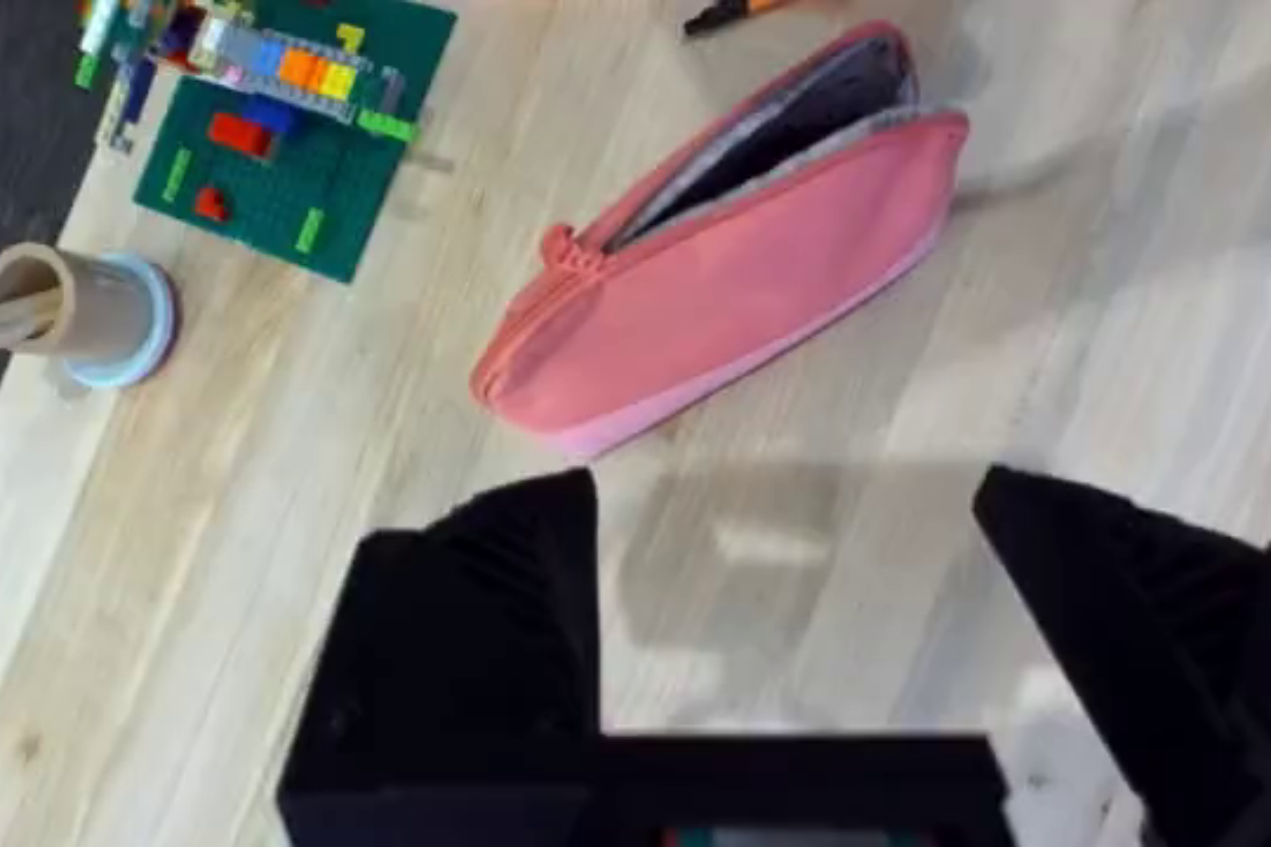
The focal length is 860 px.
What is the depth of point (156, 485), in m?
0.494
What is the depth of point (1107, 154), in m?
0.380
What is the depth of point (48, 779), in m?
0.494
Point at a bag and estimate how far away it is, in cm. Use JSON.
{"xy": [784, 215], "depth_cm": 33.2}
